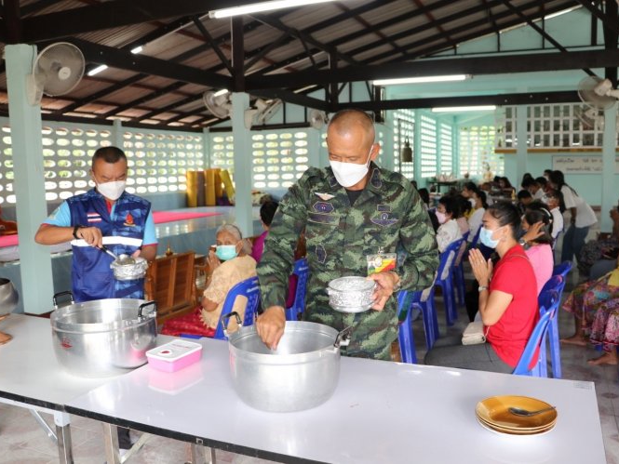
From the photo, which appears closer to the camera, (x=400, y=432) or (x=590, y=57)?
(x=400, y=432)

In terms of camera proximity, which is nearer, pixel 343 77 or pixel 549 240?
pixel 549 240

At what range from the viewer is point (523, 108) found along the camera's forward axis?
1373 centimetres

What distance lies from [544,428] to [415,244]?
0.83 meters

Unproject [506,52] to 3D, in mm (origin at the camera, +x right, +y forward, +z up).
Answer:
(5129, 14387, 4668)

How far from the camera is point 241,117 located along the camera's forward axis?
326 inches

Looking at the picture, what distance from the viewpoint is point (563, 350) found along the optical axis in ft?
14.9

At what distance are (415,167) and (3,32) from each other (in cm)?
1450

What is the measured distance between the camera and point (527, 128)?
14.9 m

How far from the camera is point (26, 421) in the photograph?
11.0ft

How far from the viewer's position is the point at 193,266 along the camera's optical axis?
19.6 feet

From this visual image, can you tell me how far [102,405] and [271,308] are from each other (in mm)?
545

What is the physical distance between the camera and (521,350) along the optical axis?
276 centimetres

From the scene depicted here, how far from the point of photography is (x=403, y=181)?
2036 mm

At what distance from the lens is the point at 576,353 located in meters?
4.42

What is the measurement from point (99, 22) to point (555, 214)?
5.07 m

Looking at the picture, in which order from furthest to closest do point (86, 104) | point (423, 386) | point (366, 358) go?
1. point (86, 104)
2. point (366, 358)
3. point (423, 386)

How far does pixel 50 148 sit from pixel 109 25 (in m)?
8.85

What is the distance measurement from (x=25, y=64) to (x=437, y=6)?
8100 millimetres

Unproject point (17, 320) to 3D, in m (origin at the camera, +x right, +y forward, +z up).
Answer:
(-1.33, 2.58, -0.40)

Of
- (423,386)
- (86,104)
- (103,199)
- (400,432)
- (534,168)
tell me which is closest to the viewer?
(400,432)

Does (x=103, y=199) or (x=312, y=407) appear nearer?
(x=312, y=407)

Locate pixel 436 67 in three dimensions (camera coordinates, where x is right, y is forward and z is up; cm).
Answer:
(184, 805, 239)
